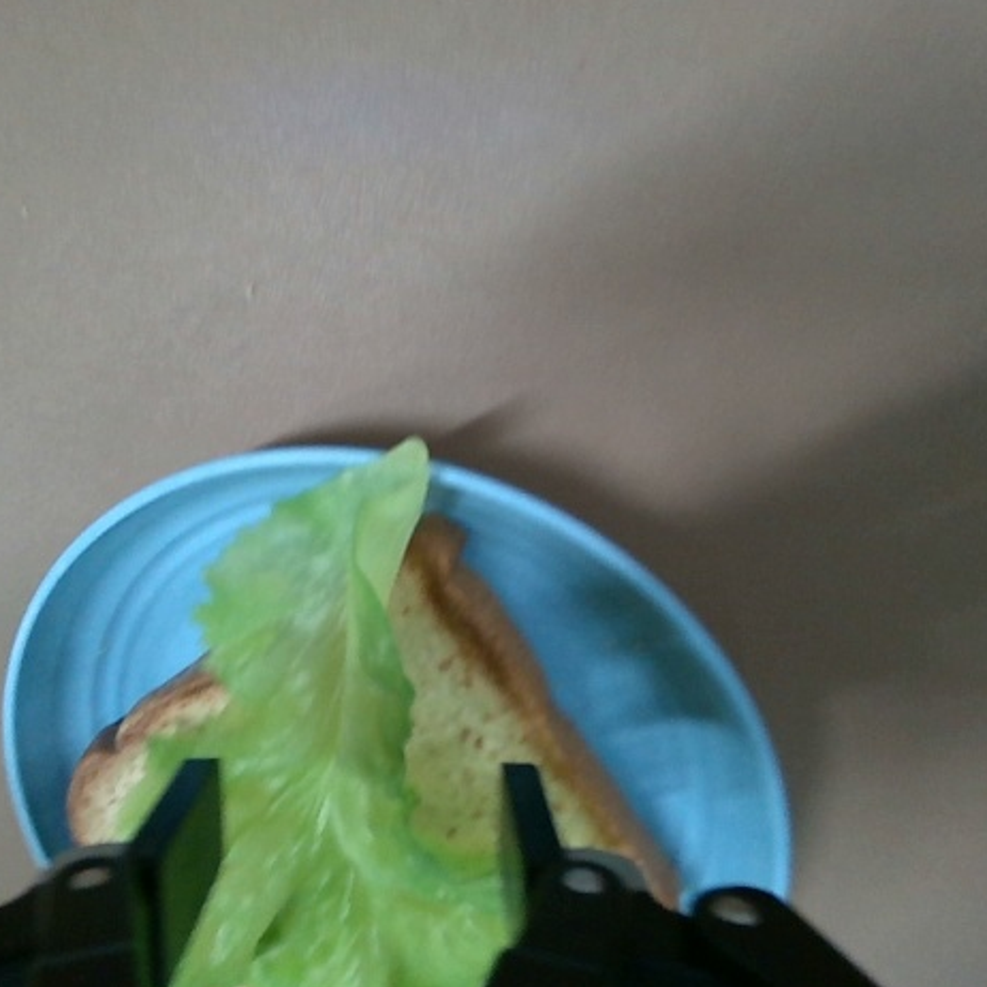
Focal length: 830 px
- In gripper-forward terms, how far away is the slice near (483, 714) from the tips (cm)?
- 2.5 cm
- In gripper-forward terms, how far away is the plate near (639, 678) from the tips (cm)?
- 2.9 cm
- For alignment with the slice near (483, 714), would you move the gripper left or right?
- Right
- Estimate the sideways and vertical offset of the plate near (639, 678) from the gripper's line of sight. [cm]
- Right 6.2 cm, up 1.6 cm
